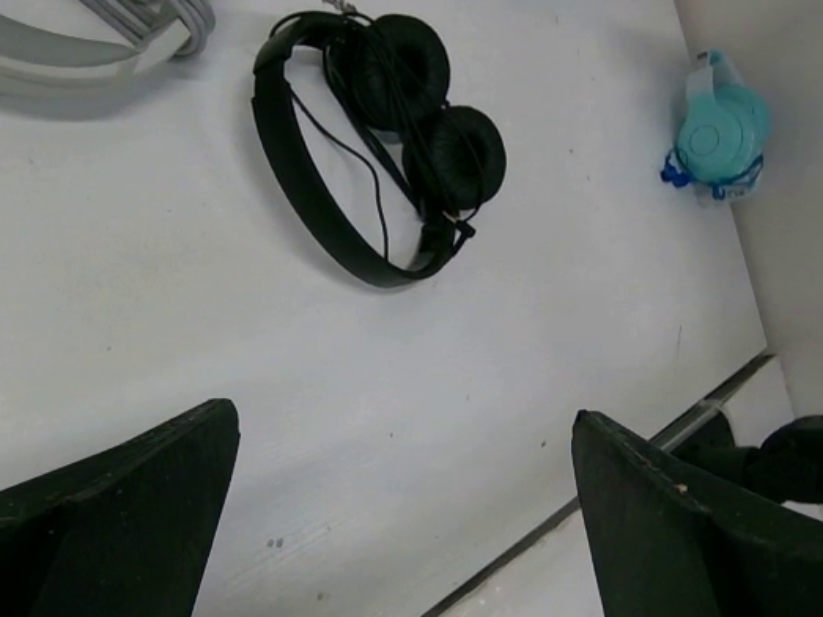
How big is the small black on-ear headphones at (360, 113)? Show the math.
True size ≈ 16.2 cm
Opposite edges: (297, 14), (451, 257)
Size in pixels = √((451 − 297)² + (257 − 14)²) = 288 px
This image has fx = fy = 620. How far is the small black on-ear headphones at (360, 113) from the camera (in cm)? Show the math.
Depth = focal length × true size / size in pixels = 620 × 16.2 / 288 = 34.9 cm
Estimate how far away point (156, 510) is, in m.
0.108
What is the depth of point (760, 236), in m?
0.773
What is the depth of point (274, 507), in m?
0.322
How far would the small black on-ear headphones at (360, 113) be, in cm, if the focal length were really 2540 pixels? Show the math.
Depth = focal length × true size / size in pixels = 2540 × 16.2 / 288 = 142.9 cm
